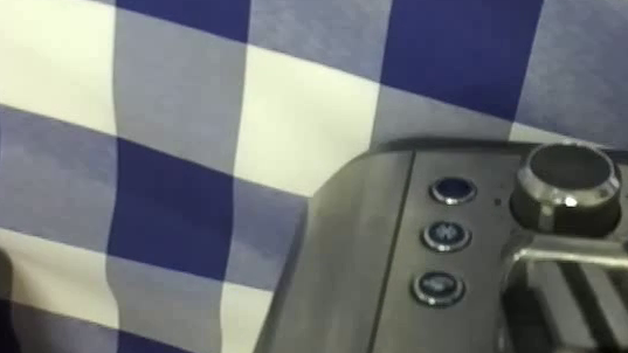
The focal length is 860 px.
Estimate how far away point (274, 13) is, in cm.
24.5
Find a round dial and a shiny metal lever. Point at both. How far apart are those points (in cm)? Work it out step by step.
Round dial: at (568, 189), depth ≈ 19.8 cm
Shiny metal lever: at (575, 250), depth ≈ 18.1 cm
Gap in the image plane ≈ 1.4 cm
Depth gap = 19.8 − 18.1 = 1.7 cm
Total distance = √(gap in the image plane² + depth gap²) = √(1.4² + 1.7²) = 2.2 cm
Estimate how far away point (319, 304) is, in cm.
19.8
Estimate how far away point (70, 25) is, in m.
0.258
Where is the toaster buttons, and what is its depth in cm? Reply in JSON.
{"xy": [444, 237], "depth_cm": 20.4}
